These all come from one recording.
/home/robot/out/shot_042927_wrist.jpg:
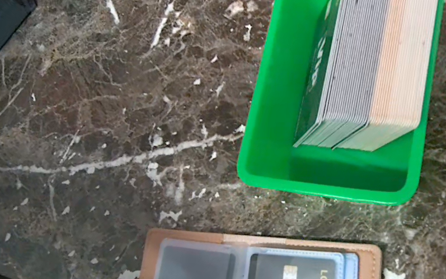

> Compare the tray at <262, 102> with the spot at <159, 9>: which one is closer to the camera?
The tray at <262, 102>
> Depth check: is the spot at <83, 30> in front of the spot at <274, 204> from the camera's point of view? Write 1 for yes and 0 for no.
0
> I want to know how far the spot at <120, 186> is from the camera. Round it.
Approximately 12 inches
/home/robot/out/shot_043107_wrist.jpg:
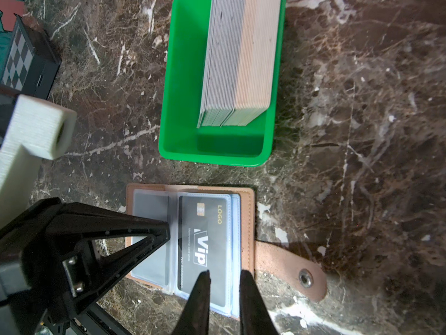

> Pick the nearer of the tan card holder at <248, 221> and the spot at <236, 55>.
The spot at <236, 55>
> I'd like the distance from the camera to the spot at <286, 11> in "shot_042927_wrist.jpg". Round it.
Approximately 9 inches
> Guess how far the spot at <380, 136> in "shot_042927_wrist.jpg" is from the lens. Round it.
Approximately 7 inches
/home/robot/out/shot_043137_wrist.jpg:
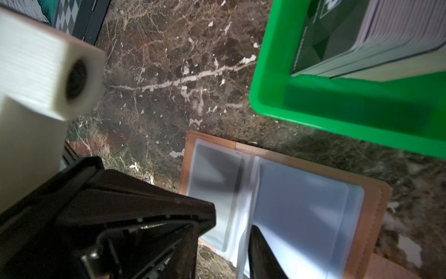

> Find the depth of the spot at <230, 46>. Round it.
Approximately 6 inches
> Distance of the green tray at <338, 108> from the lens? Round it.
Approximately 4 inches
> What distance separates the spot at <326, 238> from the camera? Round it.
Approximately 4 inches
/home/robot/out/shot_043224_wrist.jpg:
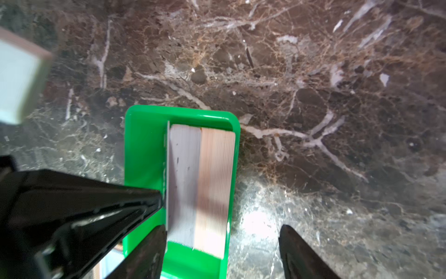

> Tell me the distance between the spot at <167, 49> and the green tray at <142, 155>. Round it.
Approximately 4 inches
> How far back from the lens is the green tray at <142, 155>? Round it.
Approximately 6 inches
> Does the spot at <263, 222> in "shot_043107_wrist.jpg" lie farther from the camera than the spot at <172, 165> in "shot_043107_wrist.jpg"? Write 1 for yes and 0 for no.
0
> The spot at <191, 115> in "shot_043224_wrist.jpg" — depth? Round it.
Approximately 4 inches
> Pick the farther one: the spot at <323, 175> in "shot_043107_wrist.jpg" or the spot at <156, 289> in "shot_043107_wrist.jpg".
The spot at <156, 289> in "shot_043107_wrist.jpg"
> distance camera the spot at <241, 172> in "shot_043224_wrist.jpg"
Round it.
Approximately 6 inches
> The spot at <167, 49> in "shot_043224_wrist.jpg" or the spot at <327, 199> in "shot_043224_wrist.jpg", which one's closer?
The spot at <327, 199> in "shot_043224_wrist.jpg"
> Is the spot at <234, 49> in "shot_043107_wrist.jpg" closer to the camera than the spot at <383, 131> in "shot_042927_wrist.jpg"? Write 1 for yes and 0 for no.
1
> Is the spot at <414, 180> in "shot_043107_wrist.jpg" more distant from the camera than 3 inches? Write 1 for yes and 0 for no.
1
